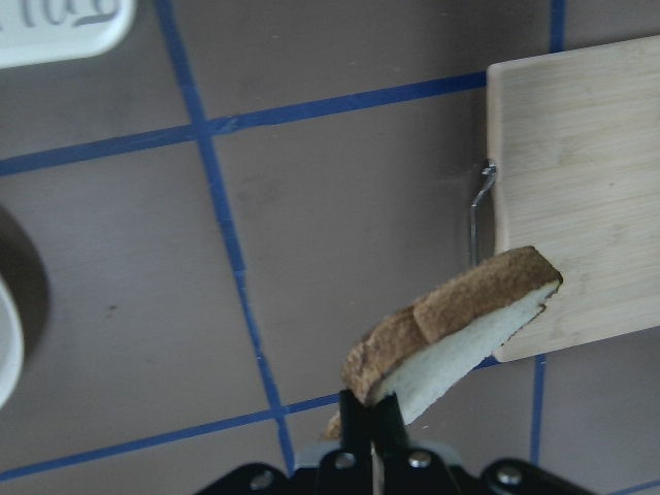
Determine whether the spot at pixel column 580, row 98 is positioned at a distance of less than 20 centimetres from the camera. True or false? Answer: False
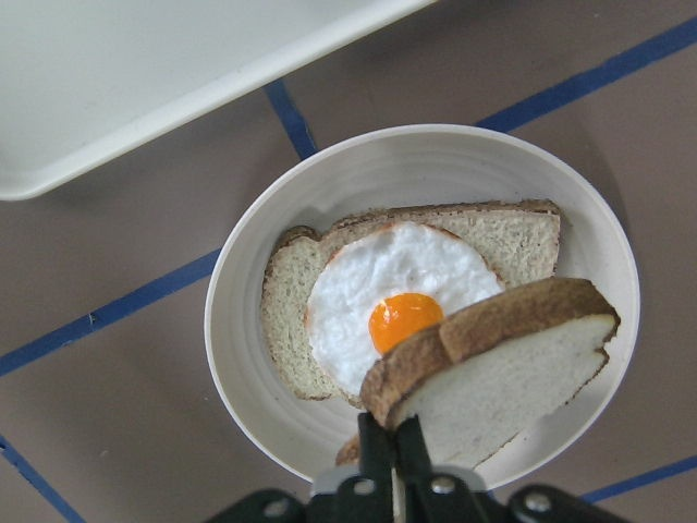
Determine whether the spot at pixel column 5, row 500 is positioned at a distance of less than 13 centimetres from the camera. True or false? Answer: False
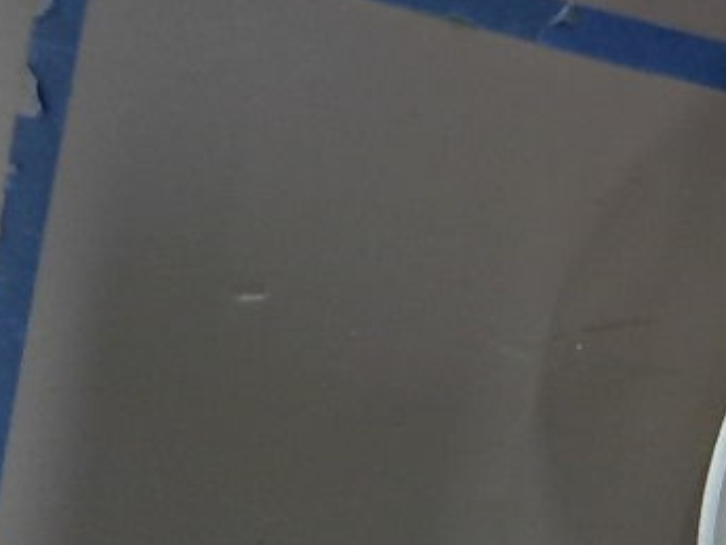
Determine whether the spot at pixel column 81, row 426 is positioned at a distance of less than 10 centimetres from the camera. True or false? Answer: False
